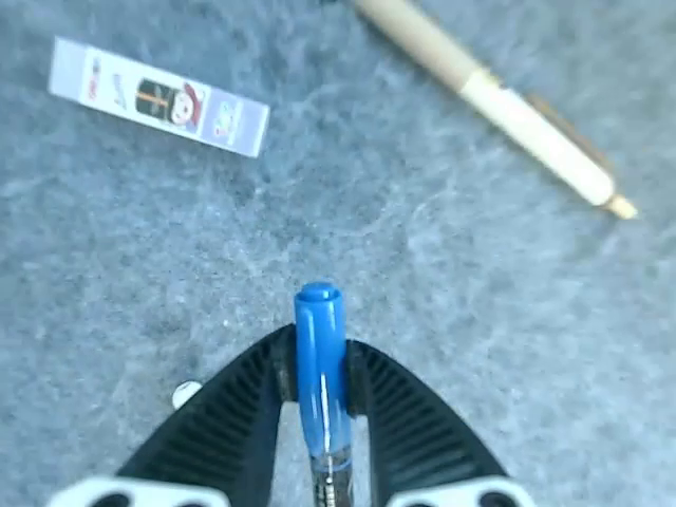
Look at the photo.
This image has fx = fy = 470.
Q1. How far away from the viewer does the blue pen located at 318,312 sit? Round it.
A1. 12 cm or so.

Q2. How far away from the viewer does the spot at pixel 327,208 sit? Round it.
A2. 16 cm or so.

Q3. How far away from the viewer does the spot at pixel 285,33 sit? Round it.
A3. 15 cm or so.

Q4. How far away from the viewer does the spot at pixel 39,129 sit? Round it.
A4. 15 cm or so.

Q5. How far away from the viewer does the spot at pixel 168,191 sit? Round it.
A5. 16 cm or so.

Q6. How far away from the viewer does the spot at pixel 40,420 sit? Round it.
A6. 17 cm or so.

